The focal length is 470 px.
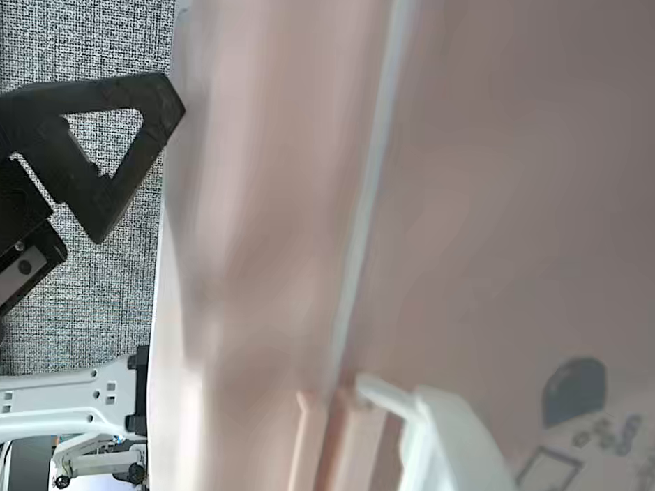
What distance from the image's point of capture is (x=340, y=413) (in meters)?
0.10

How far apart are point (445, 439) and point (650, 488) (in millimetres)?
110

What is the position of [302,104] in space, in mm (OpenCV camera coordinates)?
(-5, -23, 81)

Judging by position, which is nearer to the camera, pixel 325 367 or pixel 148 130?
pixel 325 367

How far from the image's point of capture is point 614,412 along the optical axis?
0.478 feet

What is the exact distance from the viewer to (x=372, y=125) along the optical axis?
0.274ft

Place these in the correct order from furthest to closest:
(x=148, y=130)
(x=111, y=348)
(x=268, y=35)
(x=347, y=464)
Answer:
(x=111, y=348)
(x=148, y=130)
(x=347, y=464)
(x=268, y=35)

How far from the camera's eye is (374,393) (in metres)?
0.10

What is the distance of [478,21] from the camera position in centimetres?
8.5

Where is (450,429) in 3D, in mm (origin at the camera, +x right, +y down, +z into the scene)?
(18, 27, 82)

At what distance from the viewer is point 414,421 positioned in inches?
3.41

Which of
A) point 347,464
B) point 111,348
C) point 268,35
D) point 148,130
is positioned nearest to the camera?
point 268,35

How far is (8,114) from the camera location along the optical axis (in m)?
0.14

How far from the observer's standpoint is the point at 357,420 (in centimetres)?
9.9

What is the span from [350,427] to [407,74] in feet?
0.21

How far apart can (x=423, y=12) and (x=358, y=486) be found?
0.08 m

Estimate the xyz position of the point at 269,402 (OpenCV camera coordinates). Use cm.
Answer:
(-1.4, 3.2, 10.6)

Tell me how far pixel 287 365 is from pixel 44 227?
0.13m

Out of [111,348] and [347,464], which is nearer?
[347,464]

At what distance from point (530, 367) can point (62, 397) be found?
395mm

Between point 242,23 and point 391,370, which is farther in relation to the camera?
point 391,370

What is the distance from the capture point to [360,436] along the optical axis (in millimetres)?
98

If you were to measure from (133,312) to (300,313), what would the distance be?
26.71 inches
